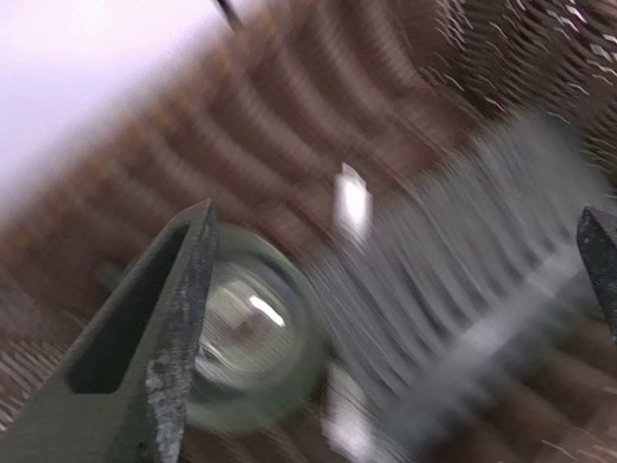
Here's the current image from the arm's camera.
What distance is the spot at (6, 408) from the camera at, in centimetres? approximately 24.2 centimetres
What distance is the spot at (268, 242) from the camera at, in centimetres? approximately 28.2 centimetres
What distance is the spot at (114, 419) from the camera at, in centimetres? approximately 7.5 centimetres
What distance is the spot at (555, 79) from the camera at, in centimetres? approximately 21.0 centimetres
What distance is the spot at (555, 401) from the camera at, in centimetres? approximately 18.1 centimetres
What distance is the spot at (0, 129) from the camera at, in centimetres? approximately 20.0 centimetres
